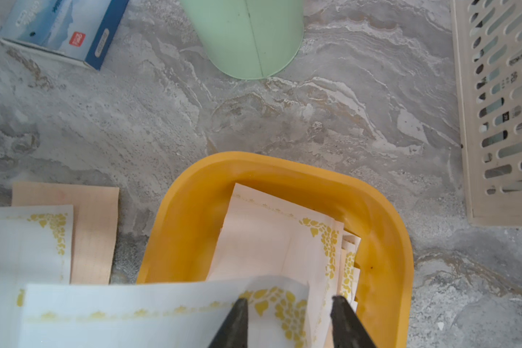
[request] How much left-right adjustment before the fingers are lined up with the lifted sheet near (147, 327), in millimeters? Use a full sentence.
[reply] Centering the tool tip on the lifted sheet near (147, 327) calls for a sideways translation of 49 millimeters to the left.
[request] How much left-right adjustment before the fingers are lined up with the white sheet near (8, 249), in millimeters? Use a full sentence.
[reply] Centering the tool tip on the white sheet near (8, 249) calls for a sideways translation of 263 millimeters to the left.
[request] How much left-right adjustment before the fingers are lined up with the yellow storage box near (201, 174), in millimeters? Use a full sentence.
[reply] Centering the tool tip on the yellow storage box near (201, 174) calls for a sideways translation of 66 millimeters to the left.
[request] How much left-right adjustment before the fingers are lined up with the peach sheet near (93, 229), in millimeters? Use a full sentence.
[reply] Centering the tool tip on the peach sheet near (93, 229) calls for a sideways translation of 185 millimeters to the left.
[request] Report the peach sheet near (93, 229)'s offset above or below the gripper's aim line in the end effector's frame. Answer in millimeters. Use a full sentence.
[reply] The up/down offset of the peach sheet near (93, 229) from the tool axis, in the gripper's frame, is 54 millimeters down.
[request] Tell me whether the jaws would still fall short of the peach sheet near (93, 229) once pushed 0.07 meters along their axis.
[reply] yes
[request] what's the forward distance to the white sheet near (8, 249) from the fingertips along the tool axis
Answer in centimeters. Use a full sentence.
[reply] Looking down the gripper's axis, the fingertips are behind the white sheet near (8, 249) by 10.4 centimeters.
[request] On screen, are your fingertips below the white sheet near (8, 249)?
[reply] Yes.
